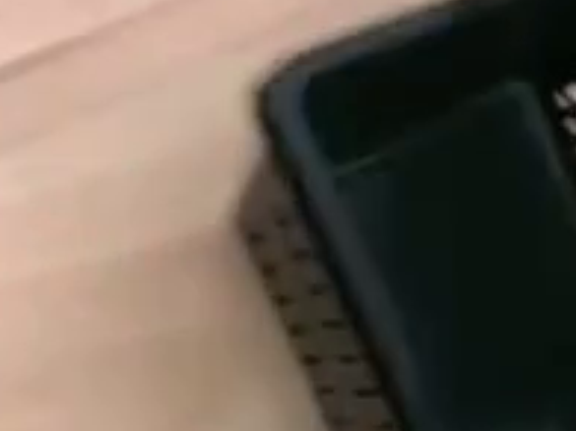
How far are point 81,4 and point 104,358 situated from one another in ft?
0.353

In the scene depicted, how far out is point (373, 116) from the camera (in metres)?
0.201

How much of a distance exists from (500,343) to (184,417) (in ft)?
0.273

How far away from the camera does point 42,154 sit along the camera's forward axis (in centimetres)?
19.7

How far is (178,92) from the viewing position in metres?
0.213

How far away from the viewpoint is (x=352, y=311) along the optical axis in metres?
0.158

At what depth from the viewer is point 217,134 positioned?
0.215 m

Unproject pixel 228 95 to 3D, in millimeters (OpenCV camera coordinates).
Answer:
(-14, -26, 218)

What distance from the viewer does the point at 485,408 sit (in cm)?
22.9

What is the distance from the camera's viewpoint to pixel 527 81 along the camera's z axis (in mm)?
245

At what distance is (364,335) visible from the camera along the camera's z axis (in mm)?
159

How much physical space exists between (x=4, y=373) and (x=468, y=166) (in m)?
0.122

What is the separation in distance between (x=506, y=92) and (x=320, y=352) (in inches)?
3.50

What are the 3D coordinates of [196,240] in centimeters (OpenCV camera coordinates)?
(-2.0, 0.6, 20.7)

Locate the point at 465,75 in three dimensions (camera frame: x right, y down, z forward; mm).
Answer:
(37, -29, 213)

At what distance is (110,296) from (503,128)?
11.0 cm

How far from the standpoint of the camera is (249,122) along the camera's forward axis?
21.9cm

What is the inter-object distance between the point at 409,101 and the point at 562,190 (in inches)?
2.51
